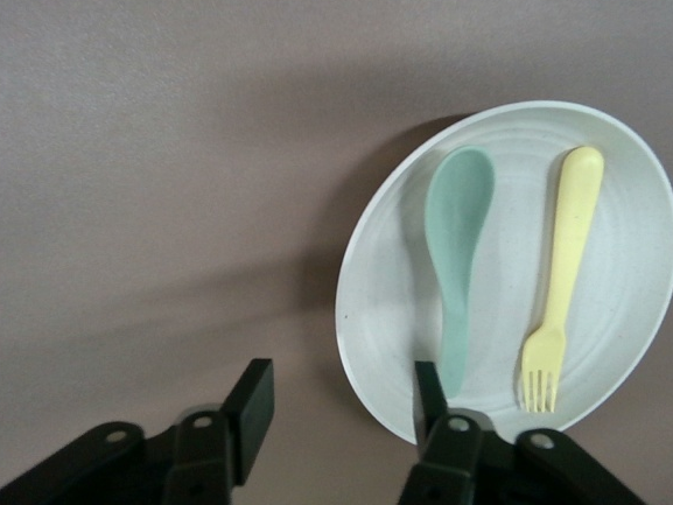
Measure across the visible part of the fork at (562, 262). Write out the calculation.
True size ≈ 16.3 cm
Edge pixels: (532, 410), (586, 145)
Size in pixels = √((586 − 532)² + (410 − 145)²) = 270 px
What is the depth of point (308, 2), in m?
0.196
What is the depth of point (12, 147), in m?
0.184
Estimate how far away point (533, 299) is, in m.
0.268
